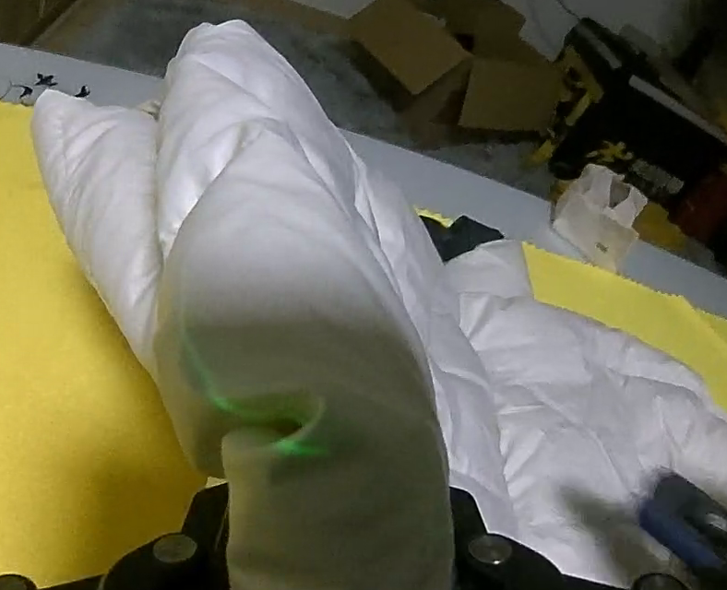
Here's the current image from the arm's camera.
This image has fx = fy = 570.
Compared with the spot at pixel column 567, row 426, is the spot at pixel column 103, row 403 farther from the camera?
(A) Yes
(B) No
(B) No
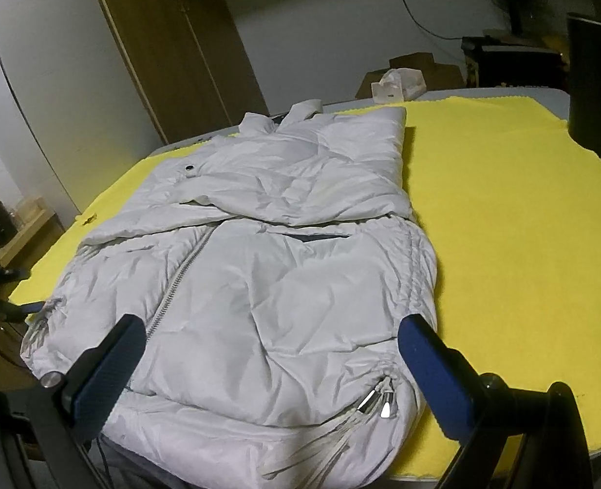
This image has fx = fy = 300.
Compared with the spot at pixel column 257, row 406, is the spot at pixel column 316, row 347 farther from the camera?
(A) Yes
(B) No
(A) Yes
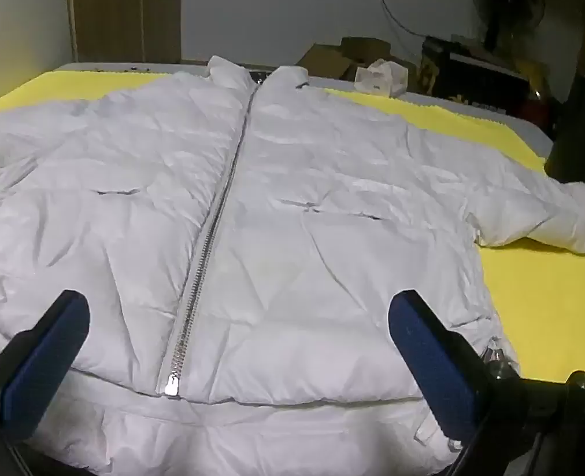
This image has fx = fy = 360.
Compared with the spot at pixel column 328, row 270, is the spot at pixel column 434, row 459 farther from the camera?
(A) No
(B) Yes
(A) No
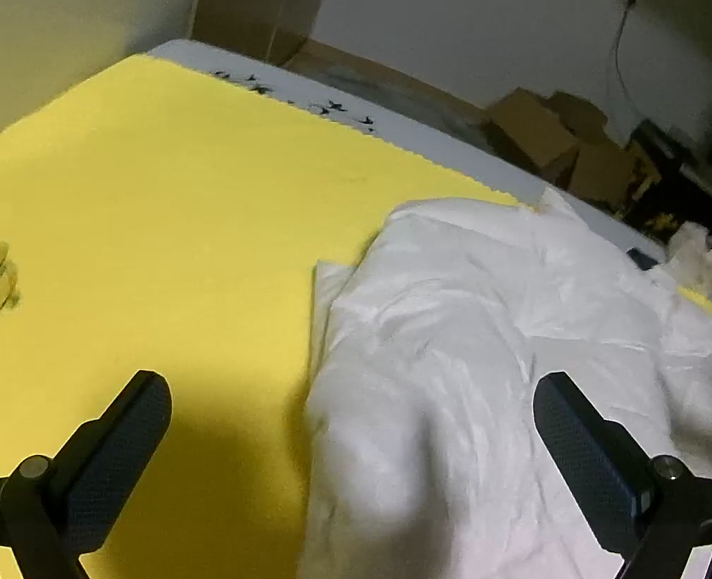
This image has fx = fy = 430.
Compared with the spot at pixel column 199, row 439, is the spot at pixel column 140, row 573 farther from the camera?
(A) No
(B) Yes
(A) No
